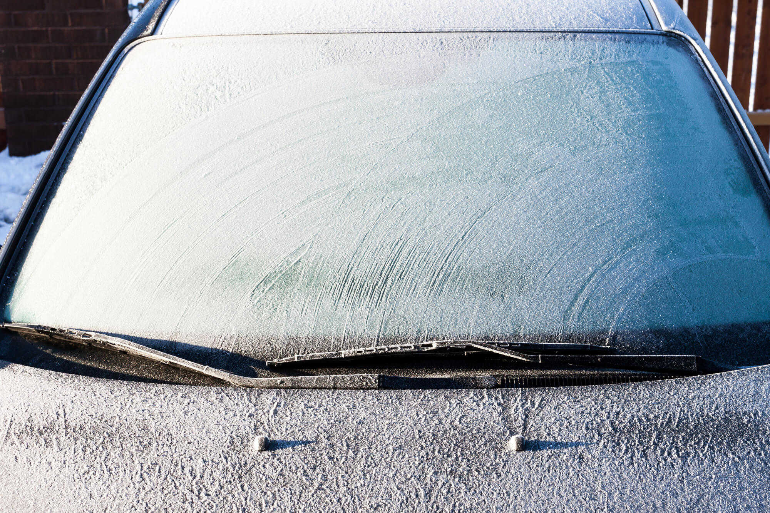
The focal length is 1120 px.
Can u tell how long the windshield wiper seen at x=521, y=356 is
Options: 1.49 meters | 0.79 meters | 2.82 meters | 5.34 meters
0.79 meters
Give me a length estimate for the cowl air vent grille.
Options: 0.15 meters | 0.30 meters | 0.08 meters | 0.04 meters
0.30 meters
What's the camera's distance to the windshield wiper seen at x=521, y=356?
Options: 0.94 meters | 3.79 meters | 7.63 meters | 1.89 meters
1.89 meters
